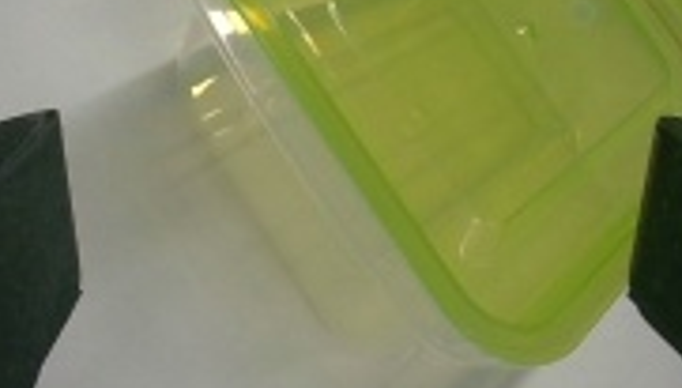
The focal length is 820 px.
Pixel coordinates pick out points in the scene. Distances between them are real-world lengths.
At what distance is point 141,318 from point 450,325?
61 mm

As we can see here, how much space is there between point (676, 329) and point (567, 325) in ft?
0.177

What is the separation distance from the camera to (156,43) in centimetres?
19.1

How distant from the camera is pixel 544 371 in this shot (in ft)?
0.711

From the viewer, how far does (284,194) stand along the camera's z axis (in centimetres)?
19.4

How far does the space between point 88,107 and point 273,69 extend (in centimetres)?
5.2

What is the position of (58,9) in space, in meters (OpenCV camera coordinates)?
(-0.063, -0.041, 0.179)

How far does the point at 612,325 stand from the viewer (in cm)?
24.1

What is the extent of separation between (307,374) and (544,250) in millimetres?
56

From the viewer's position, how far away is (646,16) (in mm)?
227

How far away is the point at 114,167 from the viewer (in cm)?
17.1

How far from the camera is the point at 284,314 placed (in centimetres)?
17.9

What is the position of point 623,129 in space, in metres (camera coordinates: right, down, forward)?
(0.069, -0.016, 0.203)

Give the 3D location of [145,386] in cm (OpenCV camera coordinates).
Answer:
(-3.8, 3.7, 15.5)

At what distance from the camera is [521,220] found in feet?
0.557

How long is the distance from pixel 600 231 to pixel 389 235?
2.41 inches

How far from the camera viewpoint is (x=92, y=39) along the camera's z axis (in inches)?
7.13
